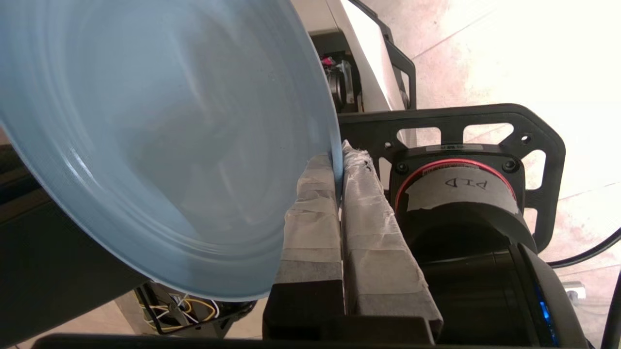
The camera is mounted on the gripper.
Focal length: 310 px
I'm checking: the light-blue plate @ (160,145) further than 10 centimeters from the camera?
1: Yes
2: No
1: Yes
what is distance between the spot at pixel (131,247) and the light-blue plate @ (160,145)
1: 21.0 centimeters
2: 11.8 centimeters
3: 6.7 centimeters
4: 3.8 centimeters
3: 6.7 centimeters
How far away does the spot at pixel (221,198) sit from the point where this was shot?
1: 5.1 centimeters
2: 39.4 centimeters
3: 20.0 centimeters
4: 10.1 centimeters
3: 20.0 centimeters
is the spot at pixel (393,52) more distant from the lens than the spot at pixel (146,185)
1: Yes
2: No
1: Yes
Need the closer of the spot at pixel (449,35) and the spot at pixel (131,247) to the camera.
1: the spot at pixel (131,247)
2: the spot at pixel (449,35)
1: the spot at pixel (131,247)
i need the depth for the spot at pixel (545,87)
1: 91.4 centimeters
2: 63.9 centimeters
1: 91.4 centimeters
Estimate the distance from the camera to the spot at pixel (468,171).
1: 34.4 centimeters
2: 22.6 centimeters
2: 22.6 centimeters
